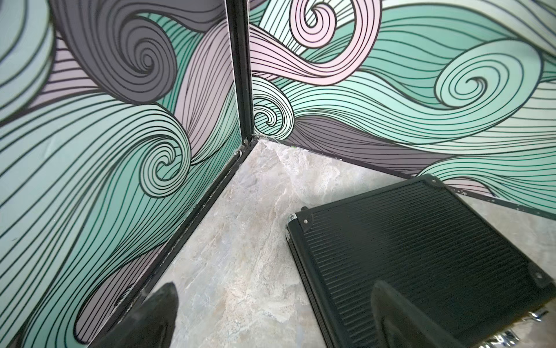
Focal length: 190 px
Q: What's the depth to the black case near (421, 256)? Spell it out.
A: Twenty-six centimetres
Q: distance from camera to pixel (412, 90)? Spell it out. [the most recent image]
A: Thirty-eight centimetres
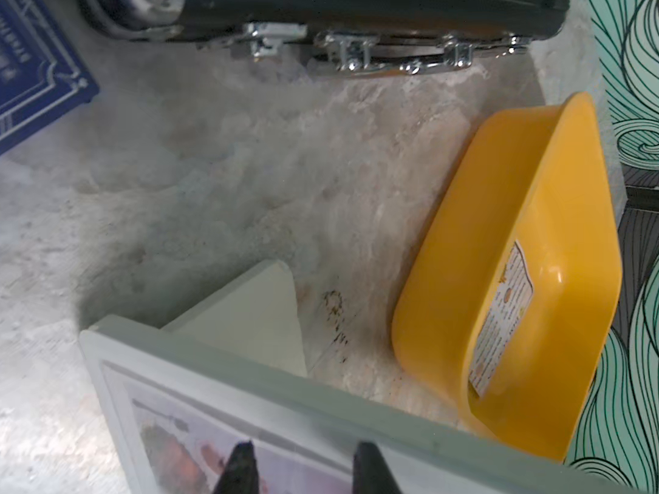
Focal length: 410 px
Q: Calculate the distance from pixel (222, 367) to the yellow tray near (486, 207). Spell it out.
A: Twenty-three centimetres
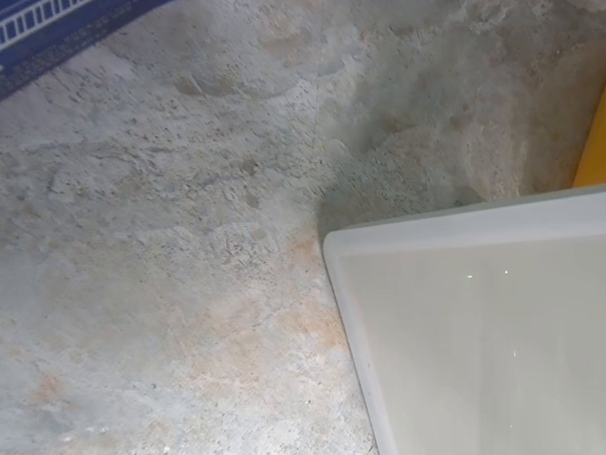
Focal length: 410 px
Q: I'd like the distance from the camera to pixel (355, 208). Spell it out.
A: Twenty centimetres
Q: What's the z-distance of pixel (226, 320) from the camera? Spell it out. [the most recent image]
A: Eighteen centimetres
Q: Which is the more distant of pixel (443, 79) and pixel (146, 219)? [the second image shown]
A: Pixel (443, 79)
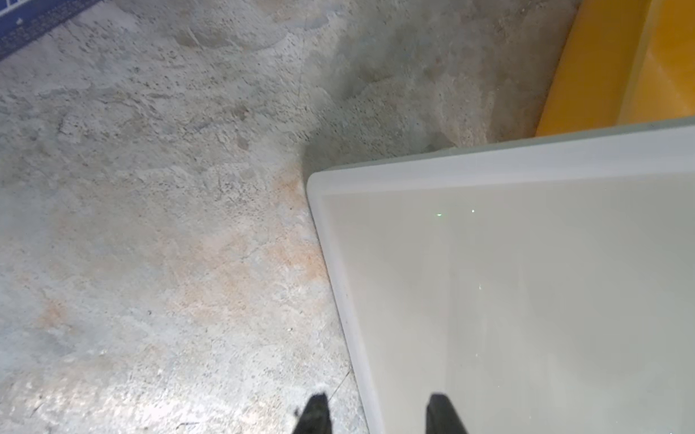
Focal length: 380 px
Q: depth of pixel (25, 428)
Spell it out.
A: Sixteen centimetres
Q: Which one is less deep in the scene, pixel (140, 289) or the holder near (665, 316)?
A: The holder near (665, 316)
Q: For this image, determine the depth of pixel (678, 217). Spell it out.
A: Nine centimetres
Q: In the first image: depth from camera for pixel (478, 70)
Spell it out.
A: Thirty-two centimetres
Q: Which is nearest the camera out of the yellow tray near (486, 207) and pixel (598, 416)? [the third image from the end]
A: The yellow tray near (486, 207)
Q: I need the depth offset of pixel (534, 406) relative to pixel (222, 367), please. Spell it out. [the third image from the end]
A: Thirty-eight centimetres
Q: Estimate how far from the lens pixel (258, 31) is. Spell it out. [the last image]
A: Eighteen centimetres
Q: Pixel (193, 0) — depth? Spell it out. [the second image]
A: Eleven centimetres
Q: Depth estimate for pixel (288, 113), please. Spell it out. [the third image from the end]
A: Twenty-one centimetres
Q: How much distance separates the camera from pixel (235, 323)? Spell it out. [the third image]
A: Eighteen centimetres
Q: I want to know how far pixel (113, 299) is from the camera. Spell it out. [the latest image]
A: Sixteen centimetres
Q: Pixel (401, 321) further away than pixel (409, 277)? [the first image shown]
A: Nope
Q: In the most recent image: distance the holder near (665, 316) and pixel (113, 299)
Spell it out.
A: Nineteen centimetres
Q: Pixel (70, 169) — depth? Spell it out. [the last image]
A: Fifteen centimetres
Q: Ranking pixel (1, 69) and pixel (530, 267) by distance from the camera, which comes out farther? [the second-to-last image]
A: Pixel (1, 69)
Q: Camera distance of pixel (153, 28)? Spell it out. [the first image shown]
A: Twenty-four centimetres
